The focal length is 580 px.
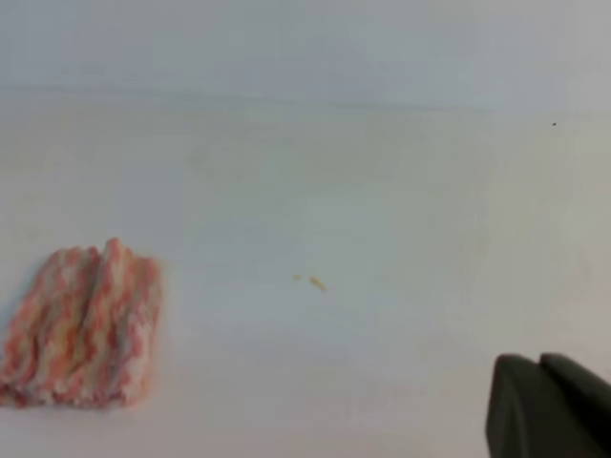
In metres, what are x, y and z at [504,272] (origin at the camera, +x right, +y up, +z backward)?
(0.139, -0.018, -0.388)

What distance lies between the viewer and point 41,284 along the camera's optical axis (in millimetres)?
356

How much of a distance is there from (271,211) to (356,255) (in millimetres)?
81

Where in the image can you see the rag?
(80,330)

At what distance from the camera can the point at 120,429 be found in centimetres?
28.1

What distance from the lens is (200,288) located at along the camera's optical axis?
36.5 centimetres

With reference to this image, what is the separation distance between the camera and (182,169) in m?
0.479

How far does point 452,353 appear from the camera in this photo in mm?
330

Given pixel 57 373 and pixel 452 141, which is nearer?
pixel 57 373

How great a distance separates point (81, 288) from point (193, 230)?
90mm

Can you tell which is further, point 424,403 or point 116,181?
point 116,181

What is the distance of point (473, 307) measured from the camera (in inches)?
14.16

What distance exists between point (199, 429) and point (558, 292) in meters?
0.239

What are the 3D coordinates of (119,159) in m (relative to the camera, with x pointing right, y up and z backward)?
(-0.145, 0.071, -0.482)

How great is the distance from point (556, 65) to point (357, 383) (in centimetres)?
38.7

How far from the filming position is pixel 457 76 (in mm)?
553

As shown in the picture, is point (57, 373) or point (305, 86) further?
point (305, 86)

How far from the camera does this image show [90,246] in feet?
1.271
